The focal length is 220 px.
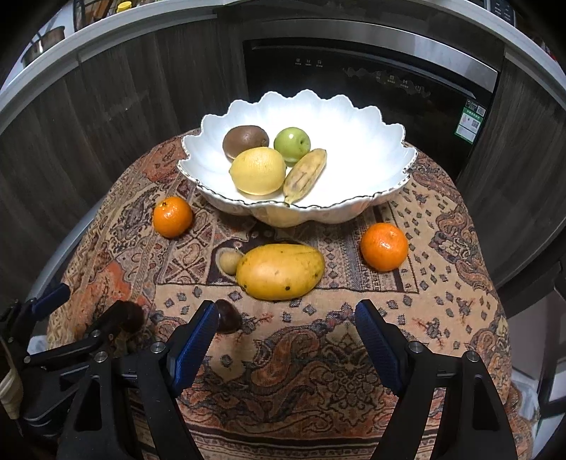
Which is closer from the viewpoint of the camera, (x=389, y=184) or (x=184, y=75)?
(x=389, y=184)

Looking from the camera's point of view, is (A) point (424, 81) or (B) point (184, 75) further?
(B) point (184, 75)

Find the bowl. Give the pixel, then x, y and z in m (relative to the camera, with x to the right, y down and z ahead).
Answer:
[374,141], at (0.125, -0.144, 0.267)

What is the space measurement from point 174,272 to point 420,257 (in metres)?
0.259

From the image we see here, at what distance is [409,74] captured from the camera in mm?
270

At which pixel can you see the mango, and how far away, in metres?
(279, 270), 0.168 metres

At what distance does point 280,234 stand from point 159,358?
0.179 metres

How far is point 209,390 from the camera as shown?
0.456ft

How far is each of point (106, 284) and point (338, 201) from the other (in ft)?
0.963

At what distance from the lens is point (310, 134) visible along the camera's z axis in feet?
1.053

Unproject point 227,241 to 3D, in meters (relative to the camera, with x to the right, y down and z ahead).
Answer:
(-0.061, -0.002, 0.221)

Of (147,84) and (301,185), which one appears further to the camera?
(147,84)

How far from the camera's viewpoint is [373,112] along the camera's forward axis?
269mm

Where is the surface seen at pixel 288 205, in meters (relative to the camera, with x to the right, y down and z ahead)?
(0.002, -0.028, 0.156)

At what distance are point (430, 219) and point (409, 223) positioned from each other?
0.118 ft

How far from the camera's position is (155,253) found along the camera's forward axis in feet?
0.710

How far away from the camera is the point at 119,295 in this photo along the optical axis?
18.6 cm

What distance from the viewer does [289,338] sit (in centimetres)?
16.7

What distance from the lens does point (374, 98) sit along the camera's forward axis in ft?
1.171
